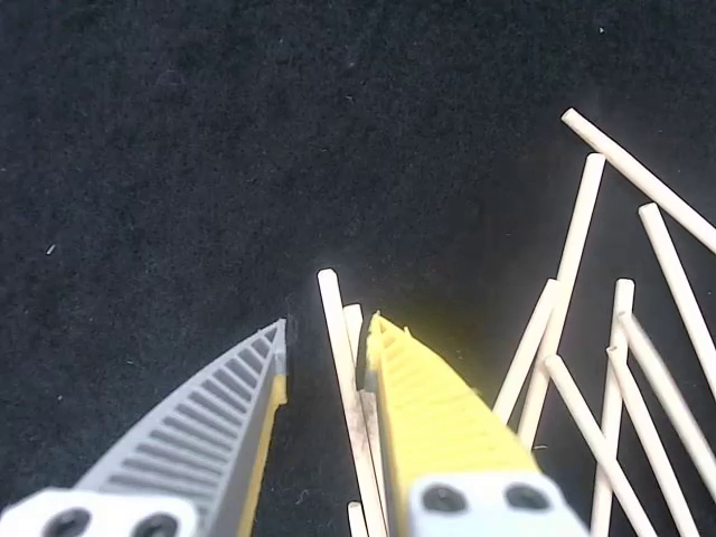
the spot at (606, 26) depth (from camera) (meters) = 0.172
the spot at (601, 357) observed depth (meters) = 0.175
measured depth of the spot at (487, 361) (meters) = 0.169
the spot at (457, 227) z-depth (meters) = 0.167
the spot at (534, 135) observed depth (meters) = 0.169
the spot at (412, 404) depth from viewpoint (meters) = 0.102
the spot at (454, 199) distance to camera (meters) = 0.166
